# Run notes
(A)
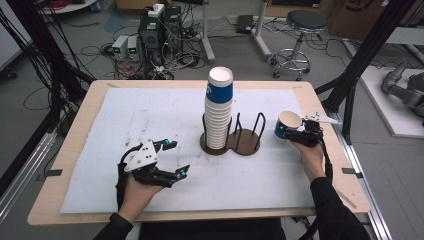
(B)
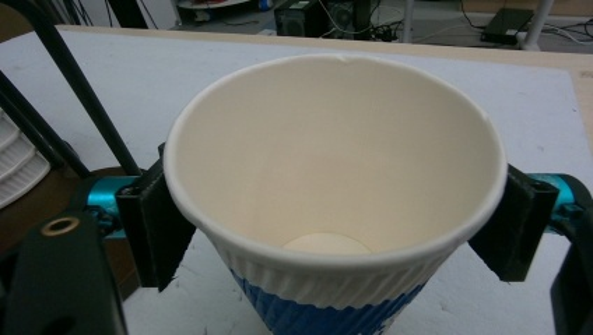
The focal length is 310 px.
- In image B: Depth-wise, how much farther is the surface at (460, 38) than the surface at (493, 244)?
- 170.7 centimetres.
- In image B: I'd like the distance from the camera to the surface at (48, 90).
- 35.0 centimetres.
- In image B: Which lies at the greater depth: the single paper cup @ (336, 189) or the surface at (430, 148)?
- The single paper cup @ (336, 189).
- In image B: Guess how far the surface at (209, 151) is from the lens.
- 8.4 centimetres.
